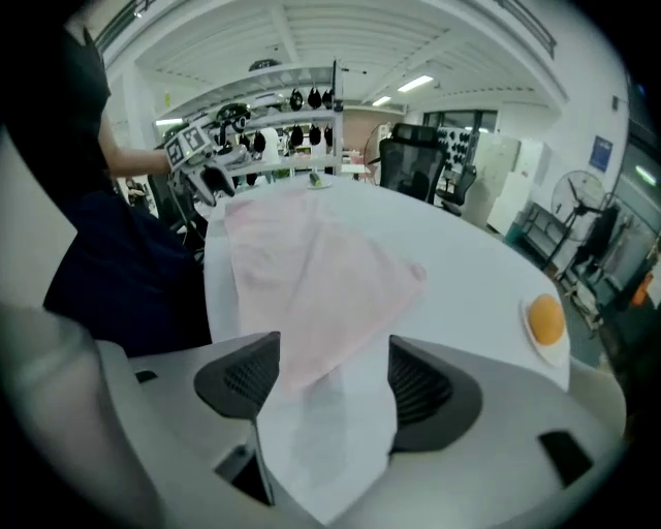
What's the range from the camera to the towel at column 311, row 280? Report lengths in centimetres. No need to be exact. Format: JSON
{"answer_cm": 25}
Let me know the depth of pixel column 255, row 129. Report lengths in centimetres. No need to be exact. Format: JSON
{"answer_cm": 137}
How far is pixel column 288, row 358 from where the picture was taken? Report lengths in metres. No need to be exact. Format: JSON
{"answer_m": 0.16}
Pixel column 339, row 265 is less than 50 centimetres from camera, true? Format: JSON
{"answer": true}
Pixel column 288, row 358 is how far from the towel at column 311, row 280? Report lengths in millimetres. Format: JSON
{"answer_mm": 120}
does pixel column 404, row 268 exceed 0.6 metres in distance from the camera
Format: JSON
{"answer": false}
